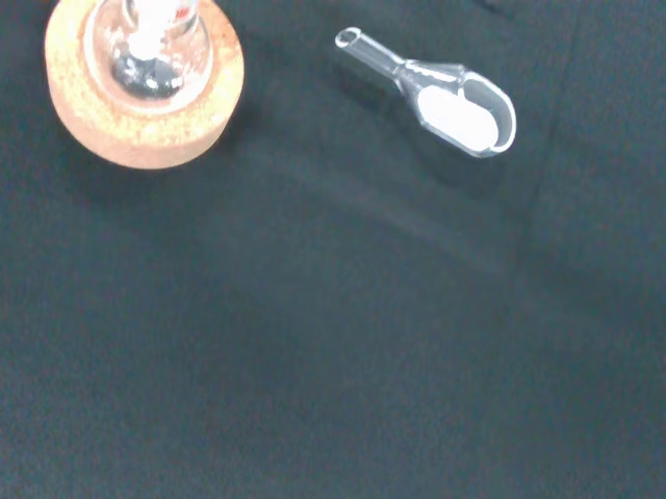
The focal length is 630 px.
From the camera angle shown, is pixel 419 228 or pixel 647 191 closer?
pixel 419 228

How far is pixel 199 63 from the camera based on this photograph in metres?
0.264

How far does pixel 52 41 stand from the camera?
0.840 feet

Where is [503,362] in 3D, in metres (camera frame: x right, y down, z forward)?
(0.087, 0.058, 0.333)

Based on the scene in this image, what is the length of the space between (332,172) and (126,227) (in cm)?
10.2

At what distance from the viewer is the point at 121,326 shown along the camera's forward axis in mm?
268

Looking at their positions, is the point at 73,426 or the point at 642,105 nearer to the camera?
the point at 73,426

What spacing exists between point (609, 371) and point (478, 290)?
9.2 cm

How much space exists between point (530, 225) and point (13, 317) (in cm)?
26.1

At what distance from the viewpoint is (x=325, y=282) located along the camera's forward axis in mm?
305

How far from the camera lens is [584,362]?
0.351m

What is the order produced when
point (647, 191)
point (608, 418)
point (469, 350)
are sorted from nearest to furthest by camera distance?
point (469, 350), point (608, 418), point (647, 191)

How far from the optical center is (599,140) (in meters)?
0.387

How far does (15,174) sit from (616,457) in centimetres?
32.9

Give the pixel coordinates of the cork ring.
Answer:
(144, 87)

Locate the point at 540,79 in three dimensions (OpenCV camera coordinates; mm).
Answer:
(121, -102, 379)

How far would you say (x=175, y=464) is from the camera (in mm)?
266

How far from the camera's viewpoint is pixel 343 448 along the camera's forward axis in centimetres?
29.3
